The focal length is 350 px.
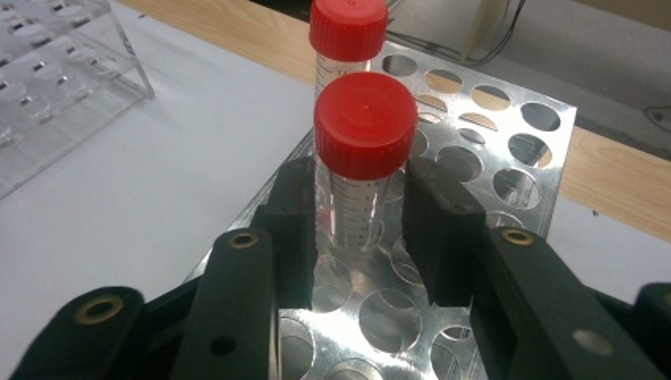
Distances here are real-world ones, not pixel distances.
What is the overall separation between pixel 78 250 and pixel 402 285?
7.20 inches

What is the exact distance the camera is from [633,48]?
61.57 inches

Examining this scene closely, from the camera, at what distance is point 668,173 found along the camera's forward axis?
269 millimetres

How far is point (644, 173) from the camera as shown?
268 millimetres

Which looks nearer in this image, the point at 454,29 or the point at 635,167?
the point at 635,167

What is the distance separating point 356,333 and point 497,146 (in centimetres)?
9.8

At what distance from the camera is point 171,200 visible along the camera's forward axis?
21.1 centimetres

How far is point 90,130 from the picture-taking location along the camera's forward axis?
0.234 metres

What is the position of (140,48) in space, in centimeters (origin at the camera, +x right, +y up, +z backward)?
(-16.6, 12.1, -29.1)

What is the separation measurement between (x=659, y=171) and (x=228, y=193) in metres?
0.328

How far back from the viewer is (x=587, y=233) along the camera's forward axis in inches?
8.37

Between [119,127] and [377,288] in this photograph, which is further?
[119,127]

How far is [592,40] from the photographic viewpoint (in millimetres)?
1585

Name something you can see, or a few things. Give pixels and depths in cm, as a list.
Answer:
- metal tube rack (489, 125): 15.4 cm

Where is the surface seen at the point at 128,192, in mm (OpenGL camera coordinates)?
(-128, -2, -213)

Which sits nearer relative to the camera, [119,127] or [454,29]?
[119,127]

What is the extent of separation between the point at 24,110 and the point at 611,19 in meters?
2.298

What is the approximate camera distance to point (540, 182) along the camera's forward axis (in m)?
0.137
